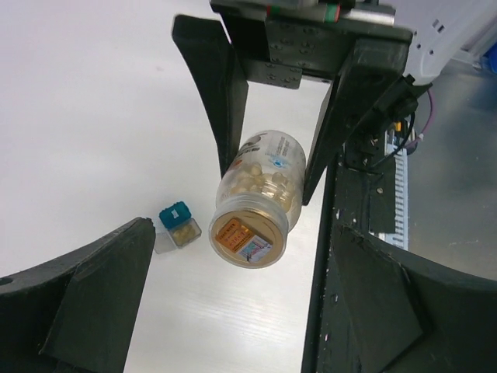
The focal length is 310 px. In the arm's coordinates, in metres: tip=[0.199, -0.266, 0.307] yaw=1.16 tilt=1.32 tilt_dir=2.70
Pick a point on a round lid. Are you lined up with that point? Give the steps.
Round lid: pixel (247, 240)
Spot straight below the gripper: (242, 225)
Offset right in the picture ≈ 0.003 m
Offset up in the picture ≈ -0.006 m
Picture right, in the arm's axes = (cos(yaw), sin(yaw)) = (cos(1.16), sin(1.16)) = (0.399, 0.917)
Picture up, in the arm's axes = (-sin(yaw), cos(yaw)) = (-0.917, 0.399)
Move = offset right · picture right + offset up · picture up = 0.003 · (0.399, 0.917) + (-0.006) · (-0.917, 0.399) = (0.007, 0.000) m
Target = tip + move = (0.199, -0.266) + (0.007, 0.000) = (0.206, -0.266) m
Distance to move = √(0.007² + 0.000²) = 0.007 m
Lined up (within 0.02 m)? 0.007 < 0.02, so yes
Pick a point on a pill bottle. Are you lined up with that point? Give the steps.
Pill bottle: pixel (259, 190)
Spot straight below the gripper: (242, 225)
Offset right in the picture ≈ 0.009 m
Offset up in the picture ≈ 0.018 m
Picture right, in the arm's axes = (cos(yaw), sin(yaw)) = (cos(1.16), sin(1.16)) = (0.399, 0.917)
Picture up, in the arm's axes = (-sin(yaw), cos(yaw)) = (-0.917, 0.399)
Move = offset right · picture right + offset up · picture up = 0.009 · (0.399, 0.917) + 0.018 · (-0.917, 0.399) = (-0.013, 0.015) m
Target = tip + move = (0.199, -0.266) + (-0.013, 0.015) = (0.186, -0.251) m
Distance to move = √((-0.013)² + 0.015²) = 0.01985 m
Lined up (within 0.02 m)? 0.01985 < 0.02, so yes
